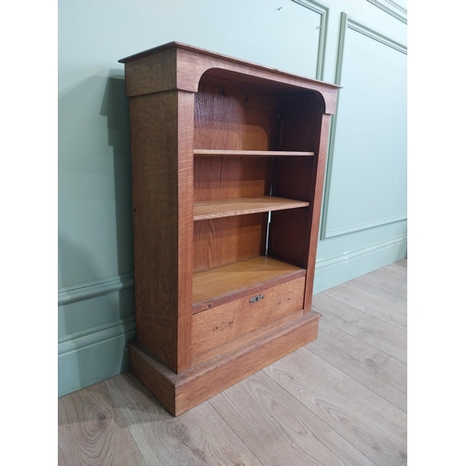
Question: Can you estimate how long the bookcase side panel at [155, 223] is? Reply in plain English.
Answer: The overall length of the bookcase side panel at [155, 223] works out to 2.6 feet.

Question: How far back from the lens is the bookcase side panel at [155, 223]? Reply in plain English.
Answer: The bookcase side panel at [155, 223] lies at roughly 4.9 feet from the camera.

